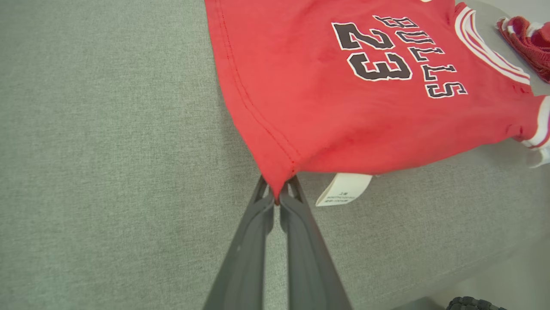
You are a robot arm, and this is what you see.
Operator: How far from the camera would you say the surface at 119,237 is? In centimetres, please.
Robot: Roughly 13.8 centimetres
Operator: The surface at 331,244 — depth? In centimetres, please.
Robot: Roughly 16.0 centimetres
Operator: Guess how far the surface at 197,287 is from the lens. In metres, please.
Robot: Roughly 0.136 metres
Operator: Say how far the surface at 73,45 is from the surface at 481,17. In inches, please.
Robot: Roughly 24.2 inches
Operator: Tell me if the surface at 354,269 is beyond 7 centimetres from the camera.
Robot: Yes
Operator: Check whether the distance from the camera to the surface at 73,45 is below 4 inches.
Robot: No
